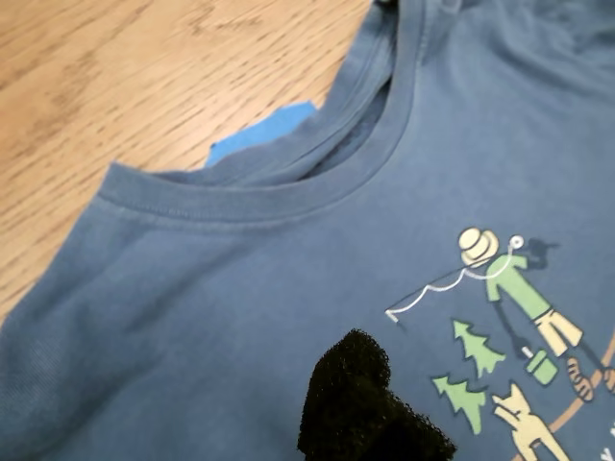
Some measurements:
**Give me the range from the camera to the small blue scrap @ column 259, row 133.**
approx. 6.8 inches

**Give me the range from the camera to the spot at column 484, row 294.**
approx. 6.7 inches

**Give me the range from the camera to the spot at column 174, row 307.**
approx. 5.7 inches

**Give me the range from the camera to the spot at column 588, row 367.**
approx. 6.7 inches

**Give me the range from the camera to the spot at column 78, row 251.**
approx. 5.6 inches

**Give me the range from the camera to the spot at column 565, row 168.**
approx. 7.8 inches

